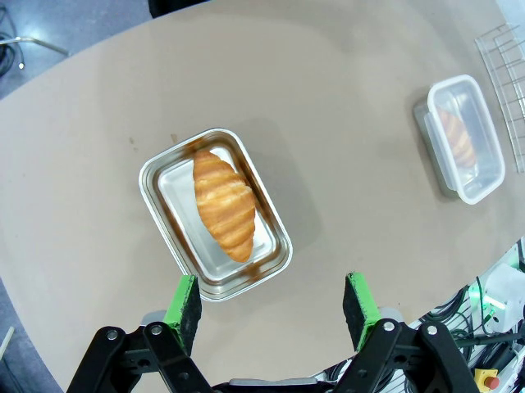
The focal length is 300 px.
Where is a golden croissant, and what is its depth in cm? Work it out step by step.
Location: (225, 198)
Opposite edges: (219, 158), (234, 259)
Size in the image = √((234 − 219)² + (259 − 158)²) = 102 px
Physical size ≈ 12.5 cm
Depth = focal length × physical size / size in the image = 300 × 12.5 / 102 = 36.8 cm
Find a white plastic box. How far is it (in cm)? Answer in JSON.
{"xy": [453, 118], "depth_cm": 37.3}
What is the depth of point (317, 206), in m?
0.398
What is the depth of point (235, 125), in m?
0.379
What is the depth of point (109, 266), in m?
0.364
